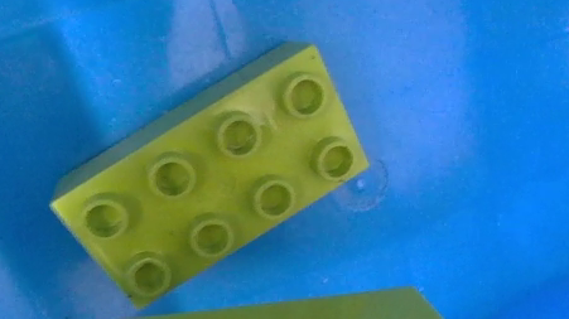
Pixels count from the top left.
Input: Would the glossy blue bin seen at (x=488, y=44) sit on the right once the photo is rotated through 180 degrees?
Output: no
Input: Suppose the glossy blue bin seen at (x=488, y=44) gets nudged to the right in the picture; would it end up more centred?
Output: no
